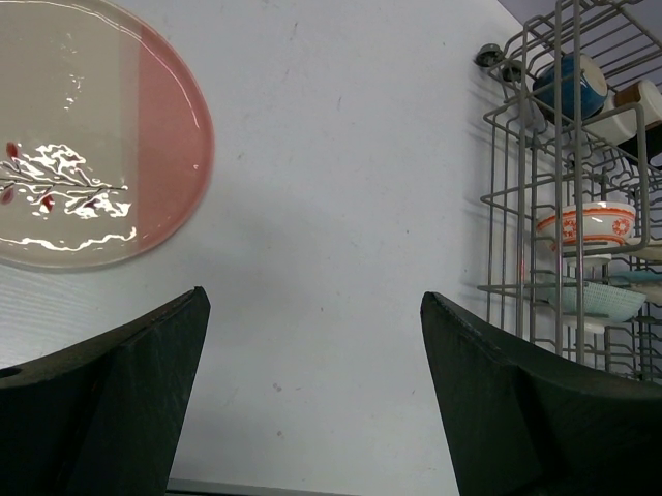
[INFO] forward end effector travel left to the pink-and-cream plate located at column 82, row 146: 0.17 metres
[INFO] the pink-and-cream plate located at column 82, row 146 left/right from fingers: Left 0.18 metres
